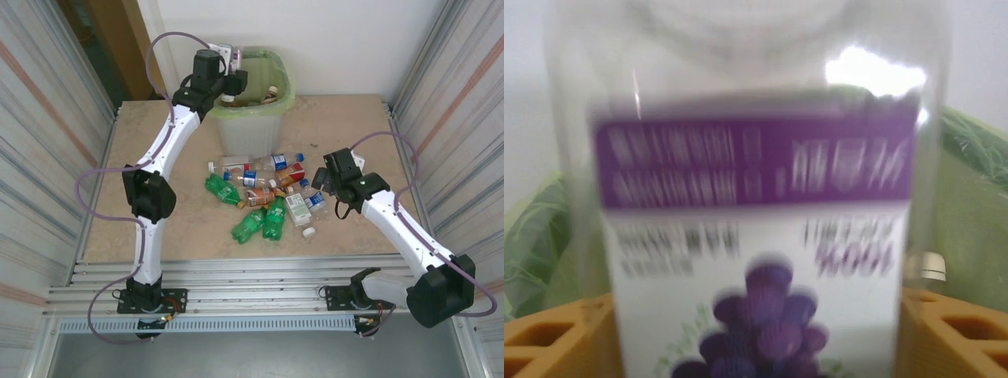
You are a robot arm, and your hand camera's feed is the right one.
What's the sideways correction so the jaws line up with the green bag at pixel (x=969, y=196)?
12.3 centimeters right, more or less.
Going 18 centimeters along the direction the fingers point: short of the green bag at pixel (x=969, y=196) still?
No
